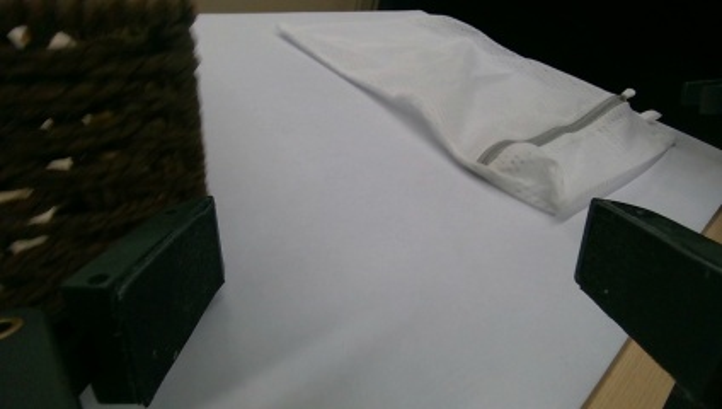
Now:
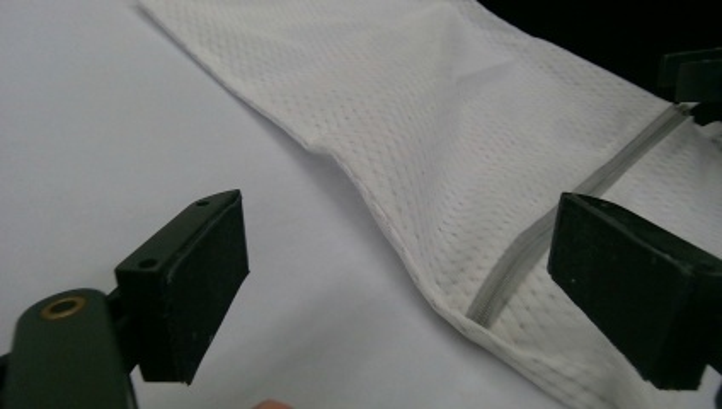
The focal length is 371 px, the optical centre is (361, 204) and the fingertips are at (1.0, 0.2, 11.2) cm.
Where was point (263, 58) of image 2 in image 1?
[356, 61]
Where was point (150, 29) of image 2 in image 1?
[290, 46]
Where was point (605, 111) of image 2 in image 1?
[570, 98]
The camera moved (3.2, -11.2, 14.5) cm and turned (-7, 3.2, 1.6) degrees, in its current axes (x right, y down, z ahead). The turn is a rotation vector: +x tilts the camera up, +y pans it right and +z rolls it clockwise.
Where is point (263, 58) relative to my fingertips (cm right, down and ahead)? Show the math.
In image 1: (356, 61)
Lens distortion: small
Without the rotation = (356, 61) rotated by (7, -3.2, -1.6) degrees = (329, 6)
Shift in x = 329 - 263 = 66 px
Pixels from centre = 329 - 361 = -32 px
Depth = (focal length × move right - pixels from centre × move ahead) / shift = (371 × 3.2 - (-32) × 14.5) / 66 = (1187.2 - (-464)) / 66 = 1651.2 / 66 = 25.0 cm
Right of the camera = (x - centre x) × depth / focal length = (263 - 361) × 25.0 / 371 = -6.6 cm
Down from the camera = (y - centre y) × depth / focal length = (58 - 204) × 25.0 / 371 = -9.8 cm
From the fingertips = (right, down, depth) - fingertips = (-6.6, -9.8, 25.0) - (1.0, 0.2, 11.2) = (-7.6, -10.0, 13.8) cm
Between the fingers? no
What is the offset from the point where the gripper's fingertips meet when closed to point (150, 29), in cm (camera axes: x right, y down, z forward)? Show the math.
In image 1: (290, 46)
Lens distortion: small
Without the rotation = (290, 46) rotated by (7, -3.2, -1.6) degrees = (258, -11)
Shift in x = 258 - 150 = 108 px
Pixels from centre = 258 - 361 = -103 px
Depth = (focal length × move right - pixels from centre × move ahead) / shift = (371 × 3.2 - (-103) × 14.5) / 108 = (1187.2 - (-1493.5)) / 108 = 2680.7 / 108 = 24.8 cm
Right of the camera = (x - centre x) × depth / focal length = (150 - 361) × 24.8 / 371 = -14.1 cm
Down from the camera = (y - centre y) × depth / focal length = (29 - 204) × 24.8 / 371 = -11.7 cm
From the fingertips = (right, down, depth) - fingertips = (-14.1, -11.7, 24.8) - (1.0, 0.2, 11.2) = (-15.1, -11.9, 13.6) cm
Between the fingers? no
